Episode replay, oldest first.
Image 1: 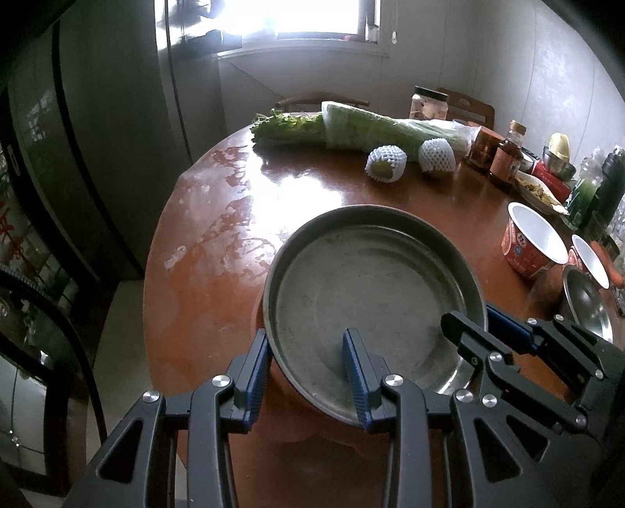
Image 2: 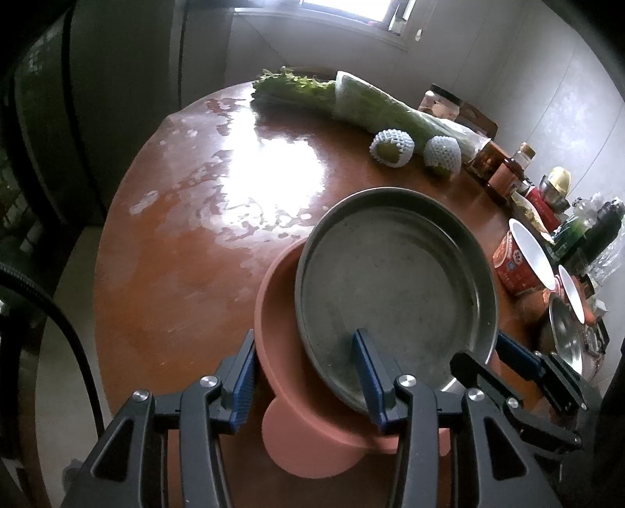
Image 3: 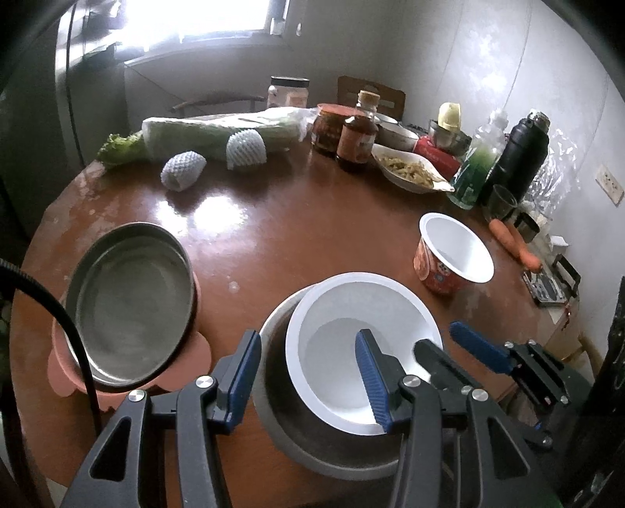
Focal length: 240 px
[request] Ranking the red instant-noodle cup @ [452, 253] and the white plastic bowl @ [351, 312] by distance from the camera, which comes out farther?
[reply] The red instant-noodle cup
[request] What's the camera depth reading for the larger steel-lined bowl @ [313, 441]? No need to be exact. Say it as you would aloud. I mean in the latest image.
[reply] Eleven centimetres
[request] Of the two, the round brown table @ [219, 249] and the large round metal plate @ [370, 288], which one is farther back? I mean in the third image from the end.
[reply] The round brown table
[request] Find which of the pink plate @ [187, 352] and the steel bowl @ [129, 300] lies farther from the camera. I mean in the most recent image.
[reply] The steel bowl
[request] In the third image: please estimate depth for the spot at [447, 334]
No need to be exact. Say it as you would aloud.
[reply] Twenty-two centimetres
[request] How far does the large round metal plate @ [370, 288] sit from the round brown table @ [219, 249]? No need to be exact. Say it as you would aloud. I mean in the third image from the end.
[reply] Fifteen centimetres
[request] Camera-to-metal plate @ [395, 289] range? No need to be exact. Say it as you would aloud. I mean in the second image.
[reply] Fourteen centimetres
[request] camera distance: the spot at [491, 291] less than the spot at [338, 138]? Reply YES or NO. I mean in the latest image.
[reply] YES
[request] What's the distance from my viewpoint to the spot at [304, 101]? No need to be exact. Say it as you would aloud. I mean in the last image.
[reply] Forty-seven centimetres
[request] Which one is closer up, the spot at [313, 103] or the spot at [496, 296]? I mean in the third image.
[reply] The spot at [496, 296]
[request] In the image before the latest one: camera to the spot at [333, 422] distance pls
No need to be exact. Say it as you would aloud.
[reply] Nine centimetres
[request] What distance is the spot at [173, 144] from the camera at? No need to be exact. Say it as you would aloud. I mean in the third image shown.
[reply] Thirty-one centimetres
